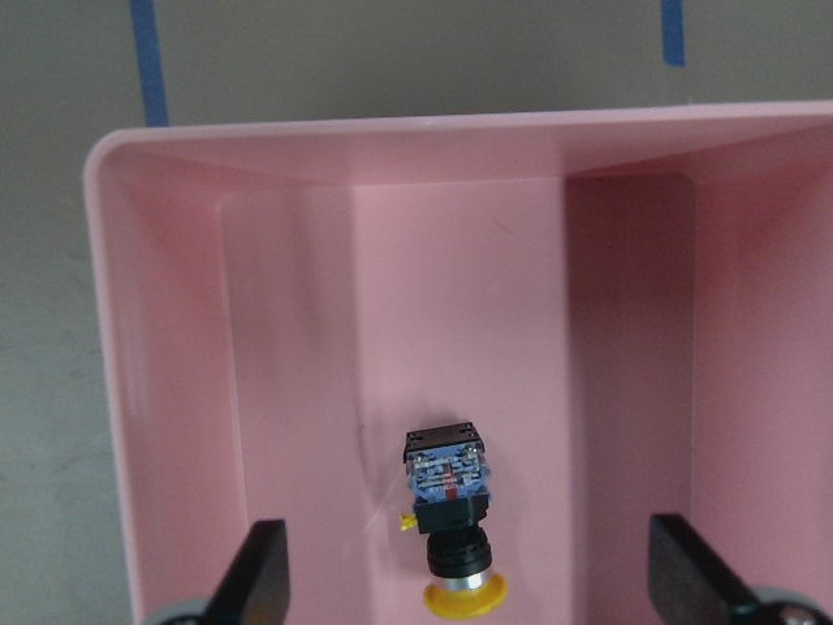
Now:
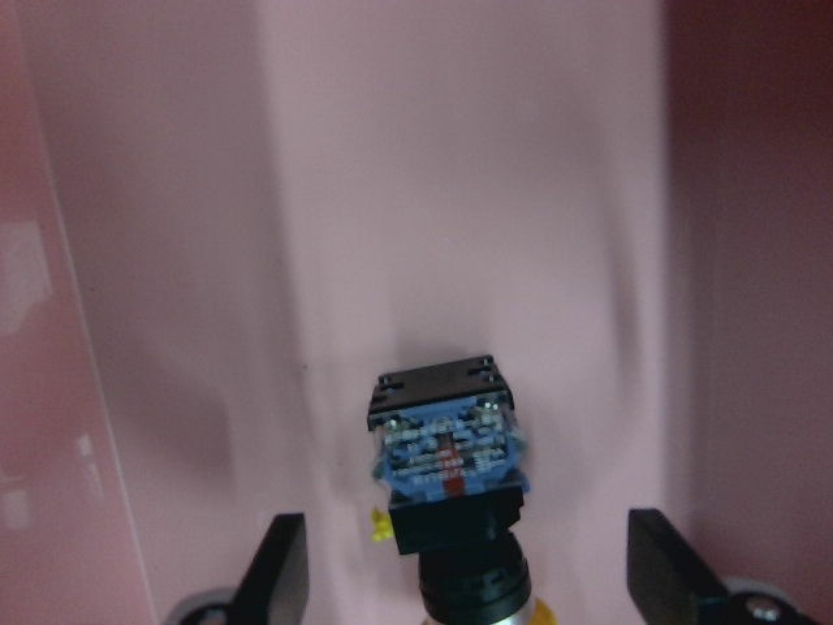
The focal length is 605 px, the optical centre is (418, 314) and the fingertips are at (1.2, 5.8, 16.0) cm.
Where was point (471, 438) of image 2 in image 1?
[461, 466]
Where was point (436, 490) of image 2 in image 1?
[441, 495]
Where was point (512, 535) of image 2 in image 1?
[481, 529]
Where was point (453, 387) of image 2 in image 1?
[451, 438]
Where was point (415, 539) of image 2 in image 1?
[429, 524]
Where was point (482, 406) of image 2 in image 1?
[467, 449]
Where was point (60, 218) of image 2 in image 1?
[231, 340]
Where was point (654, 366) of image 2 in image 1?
[563, 431]
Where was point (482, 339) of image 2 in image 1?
[466, 413]
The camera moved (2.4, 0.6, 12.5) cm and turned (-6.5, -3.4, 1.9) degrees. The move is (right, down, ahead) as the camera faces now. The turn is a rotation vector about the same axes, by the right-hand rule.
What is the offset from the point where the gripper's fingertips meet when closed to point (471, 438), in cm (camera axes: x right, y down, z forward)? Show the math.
Match in image 1: (461, 466)
Lens distortion: small
With the camera's turn undone = (461, 466) rotated by (6.5, 3.4, -1.9) degrees = (500, 393)
Parallax in y = 393 - 438 = -45 px
Pixels from centre = 393 - 314 = 79 px
Depth = (focal length · move down - pixels from centre · move ahead) / parallax = (605 · 0.6 - 79 · 12.5) / (-45) = (363 - 987.5) / (-45) = -624.5 / (-45) = 13.9 cm
Right of the camera = (x - centre x) · depth / focal length = (471 - 418) · 13.9 / 605 = 1.2 cm
Down from the camera = (y - centre y) · depth / focal length = (438 - 314) · 13.9 / 605 = 2.8 cm
Offset = (right, down, depth) - fingertips = (1.2, 2.8, 13.9) - (1.2, 5.8, 16.0) = (0.0, -3.0, -2.1) cm
Would the fingertips close on that exact spot? no
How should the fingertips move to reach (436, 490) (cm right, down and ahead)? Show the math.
Match in image 1: (441, 495)
Lens distortion: small
With the camera's turn undone = (441, 495) rotated by (6.5, 3.4, -1.9) degrees = (481, 422)
Parallax in y = 422 - 490 = -68 px
Pixels from centre = 422 - 314 = 108 px
Depth = (focal length · move down - pixels from centre · move ahead) / parallax = (605 · 0.6 - 108 · 12.5) / (-68) = (363 - 1350) / (-68) = -987 / (-68) = 14.5 cm
Right of the camera = (x - centre x) · depth / focal length = (436 - 418) · 14.5 / 605 = 0.4 cm
Down from the camera = (y - centre y) · depth / focal length = (490 - 314) · 14.5 / 605 = 4.2 cm
Offset = (right, down, depth) - fingertips = (0.4, 4.2, 14.5) - (1.2, 5.8, 16.0) = (-0.8, -1.6, -1.5) cm
Would the fingertips close on that exact spot? maybe
